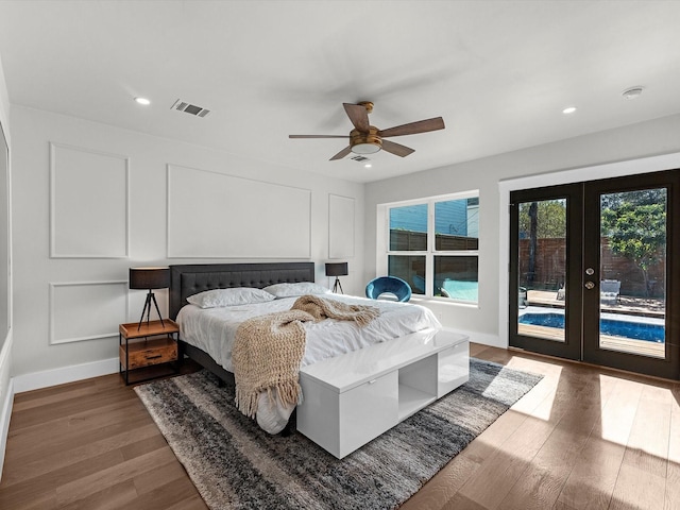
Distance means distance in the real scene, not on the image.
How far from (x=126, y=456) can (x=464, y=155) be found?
15.2ft

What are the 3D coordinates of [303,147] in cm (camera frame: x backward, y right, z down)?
(-405, -45, -133)

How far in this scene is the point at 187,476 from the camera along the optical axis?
1869 millimetres

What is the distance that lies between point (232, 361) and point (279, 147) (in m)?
2.64

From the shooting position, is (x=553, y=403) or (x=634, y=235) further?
(x=634, y=235)

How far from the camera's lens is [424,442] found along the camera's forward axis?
2.17 m

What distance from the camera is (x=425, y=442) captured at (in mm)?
2174

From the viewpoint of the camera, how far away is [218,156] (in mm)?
4227

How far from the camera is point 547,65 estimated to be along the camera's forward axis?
2.33 m

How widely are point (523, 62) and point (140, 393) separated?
4033 millimetres

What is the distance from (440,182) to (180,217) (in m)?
3.68

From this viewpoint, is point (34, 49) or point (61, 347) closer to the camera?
point (34, 49)

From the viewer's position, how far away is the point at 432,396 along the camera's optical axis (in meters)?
2.72

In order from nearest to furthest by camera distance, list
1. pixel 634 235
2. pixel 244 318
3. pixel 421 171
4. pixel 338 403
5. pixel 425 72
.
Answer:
pixel 338 403 < pixel 425 72 < pixel 244 318 < pixel 634 235 < pixel 421 171

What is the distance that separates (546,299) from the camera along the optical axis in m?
4.04

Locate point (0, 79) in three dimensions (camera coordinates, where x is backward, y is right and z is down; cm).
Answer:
(-235, -242, -125)

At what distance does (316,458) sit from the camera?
2008mm

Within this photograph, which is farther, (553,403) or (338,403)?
(553,403)

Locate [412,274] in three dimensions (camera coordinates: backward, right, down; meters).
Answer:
(-5.77, 1.28, 0.34)

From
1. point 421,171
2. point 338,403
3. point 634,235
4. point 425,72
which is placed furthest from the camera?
point 421,171

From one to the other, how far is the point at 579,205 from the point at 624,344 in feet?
5.16

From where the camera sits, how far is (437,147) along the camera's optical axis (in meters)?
4.07

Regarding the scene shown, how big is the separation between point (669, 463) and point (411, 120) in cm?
315
